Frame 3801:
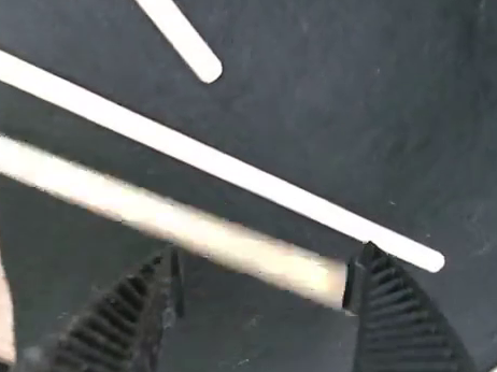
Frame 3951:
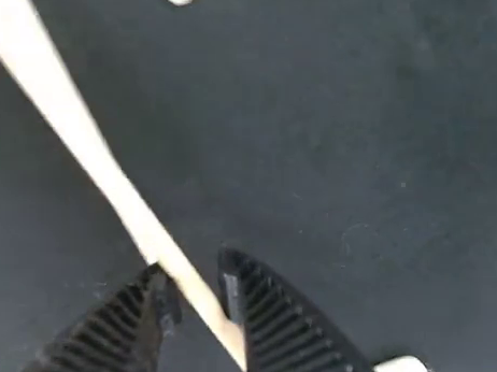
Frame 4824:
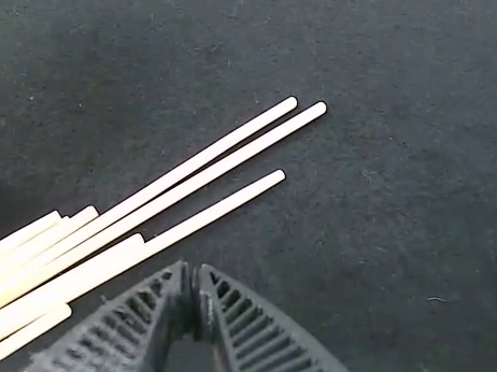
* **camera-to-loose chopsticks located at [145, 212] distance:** 21 cm
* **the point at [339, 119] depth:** 23 cm
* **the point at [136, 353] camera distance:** 10 cm
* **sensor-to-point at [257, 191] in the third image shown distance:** 21 cm
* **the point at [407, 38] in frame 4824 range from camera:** 25 cm
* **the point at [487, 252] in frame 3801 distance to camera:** 16 cm
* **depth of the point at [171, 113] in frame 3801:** 12 cm
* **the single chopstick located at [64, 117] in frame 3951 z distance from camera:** 14 cm
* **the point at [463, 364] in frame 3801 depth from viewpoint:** 9 cm
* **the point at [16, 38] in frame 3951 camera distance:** 13 cm
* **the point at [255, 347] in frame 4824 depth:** 10 cm
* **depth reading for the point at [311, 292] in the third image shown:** 19 cm
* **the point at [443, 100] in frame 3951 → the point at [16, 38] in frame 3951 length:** 13 cm
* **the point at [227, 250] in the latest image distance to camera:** 20 cm
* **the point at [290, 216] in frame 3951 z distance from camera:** 17 cm
